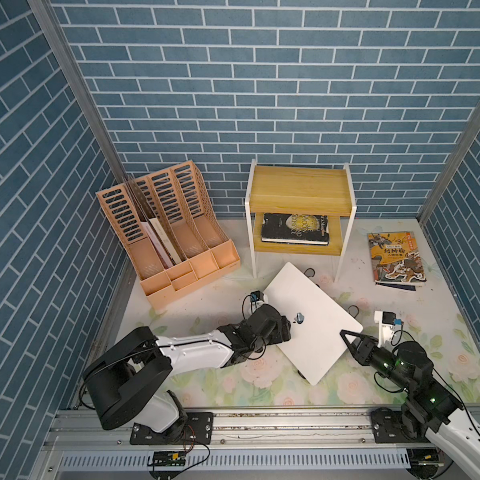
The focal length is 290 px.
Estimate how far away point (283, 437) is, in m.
0.740
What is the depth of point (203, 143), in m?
1.003
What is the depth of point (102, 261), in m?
0.988
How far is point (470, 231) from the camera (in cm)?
98.1
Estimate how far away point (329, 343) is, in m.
0.787
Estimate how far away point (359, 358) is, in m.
0.711
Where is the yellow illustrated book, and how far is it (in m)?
(395, 257), 1.085 m
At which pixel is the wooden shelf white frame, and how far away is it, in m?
(328, 191), 0.842 m
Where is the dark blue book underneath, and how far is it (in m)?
(398, 286), 1.014 m
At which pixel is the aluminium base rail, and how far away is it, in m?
(259, 429), 0.764 m
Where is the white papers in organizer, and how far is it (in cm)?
(168, 254), 92.9 cm
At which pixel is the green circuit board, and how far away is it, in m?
(157, 459), 0.731 m
